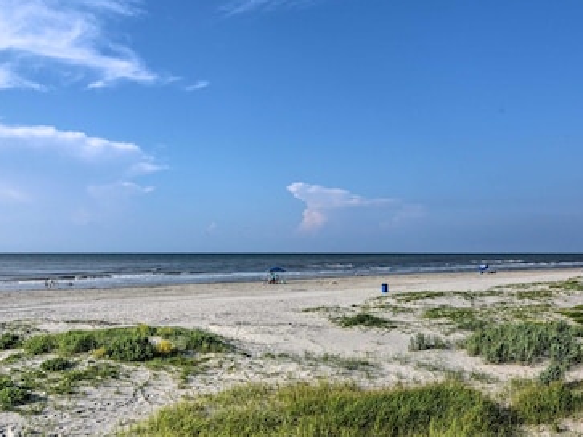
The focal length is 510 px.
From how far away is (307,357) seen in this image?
10208 millimetres

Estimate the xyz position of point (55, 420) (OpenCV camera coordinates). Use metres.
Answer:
(-3.02, 2.59, 6.24)

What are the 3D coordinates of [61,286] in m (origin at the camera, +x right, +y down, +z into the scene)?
(-15.80, 4.78, 34.08)

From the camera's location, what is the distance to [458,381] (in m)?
7.92

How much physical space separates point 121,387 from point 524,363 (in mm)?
7198

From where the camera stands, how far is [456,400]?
6364 millimetres

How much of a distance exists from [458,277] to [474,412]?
138 feet

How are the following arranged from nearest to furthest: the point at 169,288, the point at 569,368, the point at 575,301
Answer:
1. the point at 569,368
2. the point at 575,301
3. the point at 169,288

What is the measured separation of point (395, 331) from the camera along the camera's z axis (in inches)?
526

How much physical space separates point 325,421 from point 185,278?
4176cm

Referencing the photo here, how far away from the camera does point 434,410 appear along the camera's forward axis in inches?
239

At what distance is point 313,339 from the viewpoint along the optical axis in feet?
40.2

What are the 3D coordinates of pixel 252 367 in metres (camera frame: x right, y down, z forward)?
(-0.73, 2.81, 9.31)

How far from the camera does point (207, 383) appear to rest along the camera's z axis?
8181 millimetres

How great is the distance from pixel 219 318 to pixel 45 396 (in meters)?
9.02

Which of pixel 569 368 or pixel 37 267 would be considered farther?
pixel 37 267

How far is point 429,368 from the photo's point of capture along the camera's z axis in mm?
9186

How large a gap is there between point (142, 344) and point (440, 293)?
1738 cm

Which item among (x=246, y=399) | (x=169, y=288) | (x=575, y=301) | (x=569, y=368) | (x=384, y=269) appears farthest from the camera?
(x=384, y=269)

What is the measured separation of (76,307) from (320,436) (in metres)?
17.9

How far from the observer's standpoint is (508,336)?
34.5 feet

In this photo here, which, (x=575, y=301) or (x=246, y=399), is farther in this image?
(x=575, y=301)

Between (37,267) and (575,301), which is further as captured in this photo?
(37,267)
